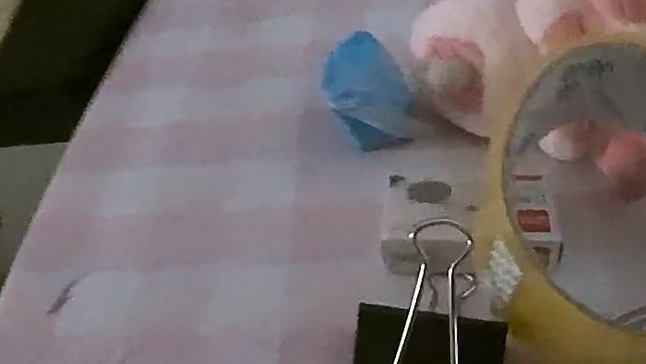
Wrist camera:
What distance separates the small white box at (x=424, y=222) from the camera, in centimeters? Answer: The small white box at (x=424, y=222) sits about 22.5 centimeters away.
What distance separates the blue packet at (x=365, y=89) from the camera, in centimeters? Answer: The blue packet at (x=365, y=89) sits about 24.8 centimeters away.
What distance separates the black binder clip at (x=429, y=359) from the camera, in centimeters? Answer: The black binder clip at (x=429, y=359) sits about 18.3 centimeters away.
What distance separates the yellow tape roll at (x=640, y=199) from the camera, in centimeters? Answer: The yellow tape roll at (x=640, y=199) sits about 23.5 centimeters away.
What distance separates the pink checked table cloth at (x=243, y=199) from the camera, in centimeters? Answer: The pink checked table cloth at (x=243, y=199) sits about 24.8 centimeters away.
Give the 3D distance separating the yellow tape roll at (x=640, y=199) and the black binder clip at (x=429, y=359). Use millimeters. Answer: I'd say 105 millimeters.
